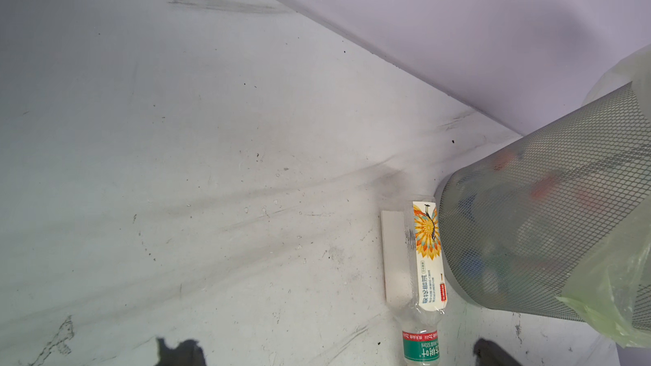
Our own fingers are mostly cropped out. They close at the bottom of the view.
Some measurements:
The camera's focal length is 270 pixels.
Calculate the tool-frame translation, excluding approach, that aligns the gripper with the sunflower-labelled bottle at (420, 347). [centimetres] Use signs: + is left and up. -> -8.6, -18.5
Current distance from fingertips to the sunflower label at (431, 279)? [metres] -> 0.236
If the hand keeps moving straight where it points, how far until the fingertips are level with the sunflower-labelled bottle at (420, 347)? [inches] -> 5.5
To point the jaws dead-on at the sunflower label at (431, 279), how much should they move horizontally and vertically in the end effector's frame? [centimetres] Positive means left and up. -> -9.9, -12.5
